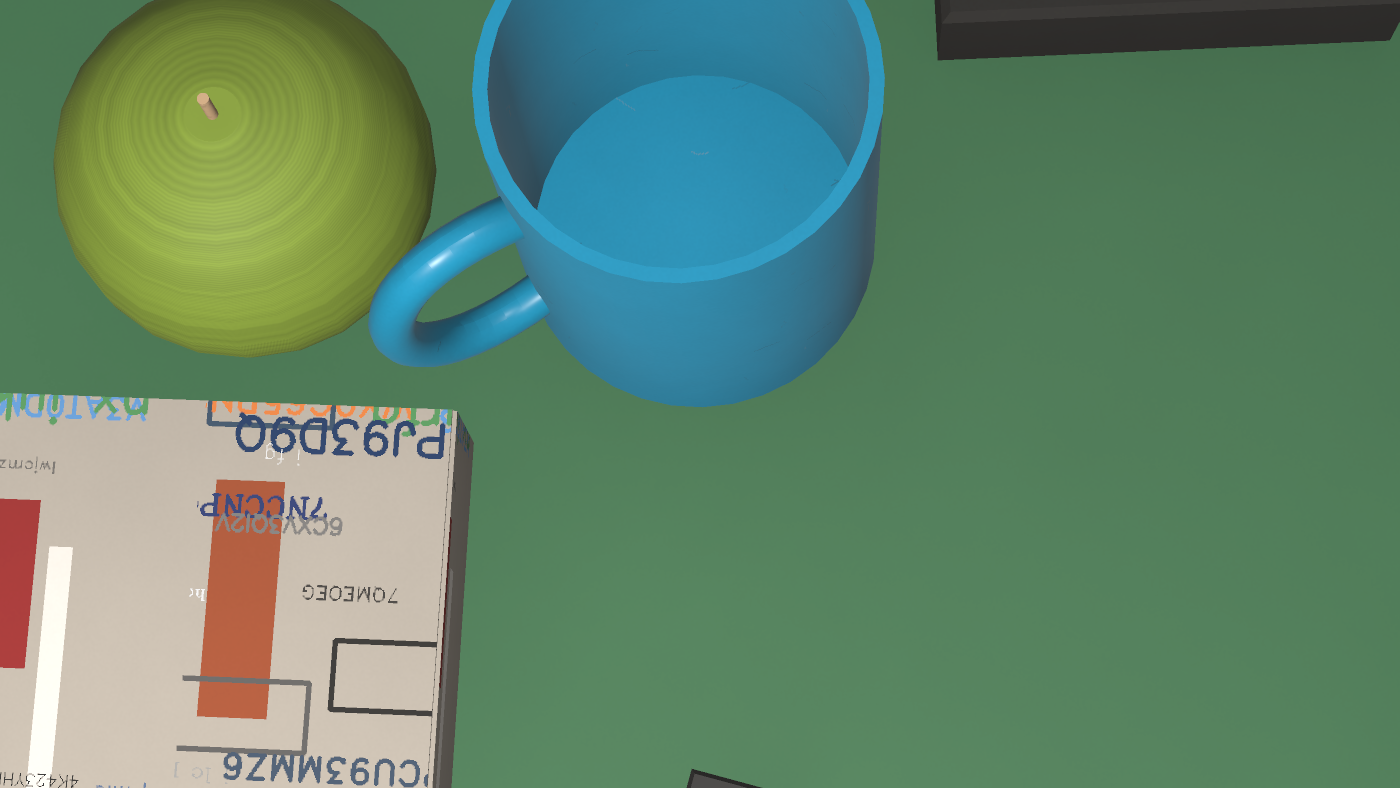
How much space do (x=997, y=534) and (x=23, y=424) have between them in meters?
0.22

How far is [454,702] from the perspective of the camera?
26.90 inches

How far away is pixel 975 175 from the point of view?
71.1cm

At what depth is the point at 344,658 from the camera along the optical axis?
0.66 m

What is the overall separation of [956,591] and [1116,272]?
3.28 inches

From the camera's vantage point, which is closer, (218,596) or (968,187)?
(218,596)

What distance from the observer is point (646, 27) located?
0.68 m

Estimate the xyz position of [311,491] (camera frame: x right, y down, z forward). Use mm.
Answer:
(-84, 21, 665)

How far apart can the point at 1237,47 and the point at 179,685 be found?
0.28 m

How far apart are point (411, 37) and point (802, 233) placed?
164 millimetres

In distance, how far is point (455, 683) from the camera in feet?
2.24

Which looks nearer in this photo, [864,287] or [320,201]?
[320,201]

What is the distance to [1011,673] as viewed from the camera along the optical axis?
68.4 centimetres

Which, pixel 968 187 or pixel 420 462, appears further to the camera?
pixel 968 187

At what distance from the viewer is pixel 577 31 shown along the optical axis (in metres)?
0.66

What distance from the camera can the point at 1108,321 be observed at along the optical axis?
0.70 metres

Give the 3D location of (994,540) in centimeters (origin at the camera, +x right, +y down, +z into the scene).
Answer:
(6.7, 3.3, 69.1)

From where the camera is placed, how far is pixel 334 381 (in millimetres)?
706

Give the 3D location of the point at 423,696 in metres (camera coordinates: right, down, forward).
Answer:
(-0.059, 0.065, 0.654)

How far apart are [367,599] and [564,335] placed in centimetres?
7.6

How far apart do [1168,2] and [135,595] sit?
0.26 m
